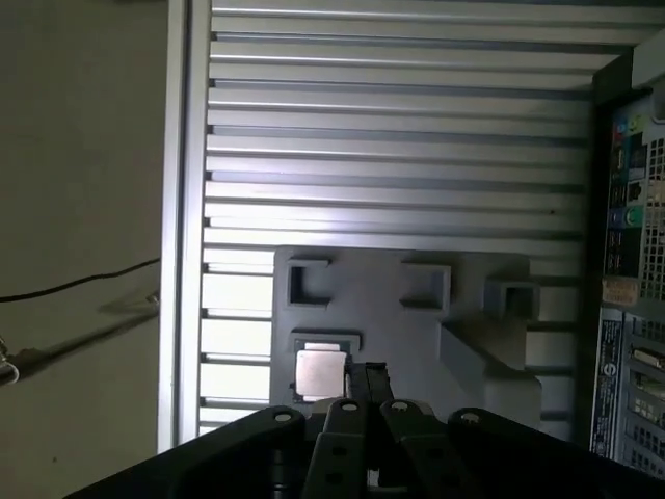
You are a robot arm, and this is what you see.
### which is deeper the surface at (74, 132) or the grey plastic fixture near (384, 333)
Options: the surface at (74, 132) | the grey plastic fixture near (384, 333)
the surface at (74, 132)

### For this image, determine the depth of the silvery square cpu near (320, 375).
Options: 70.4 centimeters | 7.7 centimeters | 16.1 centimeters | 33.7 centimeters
33.7 centimeters

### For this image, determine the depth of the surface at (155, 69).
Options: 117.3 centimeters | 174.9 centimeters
117.3 centimeters

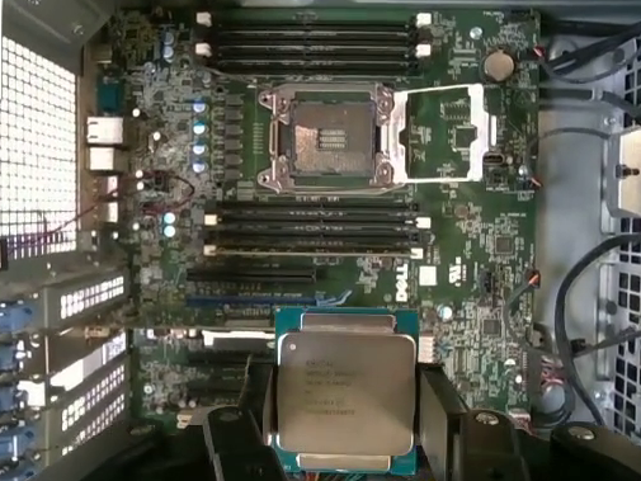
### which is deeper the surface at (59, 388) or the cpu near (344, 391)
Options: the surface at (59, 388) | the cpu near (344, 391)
the surface at (59, 388)

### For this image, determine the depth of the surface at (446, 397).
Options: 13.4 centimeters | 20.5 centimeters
13.4 centimeters

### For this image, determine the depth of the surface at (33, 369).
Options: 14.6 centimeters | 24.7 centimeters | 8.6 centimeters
24.7 centimeters

